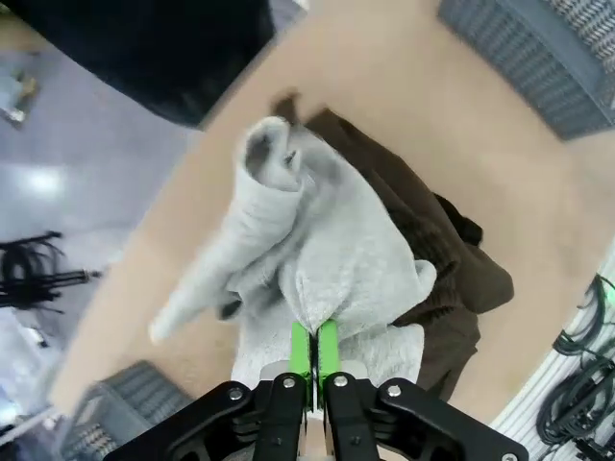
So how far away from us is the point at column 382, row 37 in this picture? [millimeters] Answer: Maybe 421 millimeters.
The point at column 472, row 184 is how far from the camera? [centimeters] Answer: Close to 42.5 centimeters.
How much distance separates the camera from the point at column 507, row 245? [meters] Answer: 0.425 meters from the camera.
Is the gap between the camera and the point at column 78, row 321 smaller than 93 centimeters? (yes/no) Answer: No.
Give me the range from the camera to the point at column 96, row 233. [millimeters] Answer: That's 1375 millimeters.
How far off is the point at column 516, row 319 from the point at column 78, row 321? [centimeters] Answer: I'd say 174.5 centimeters.
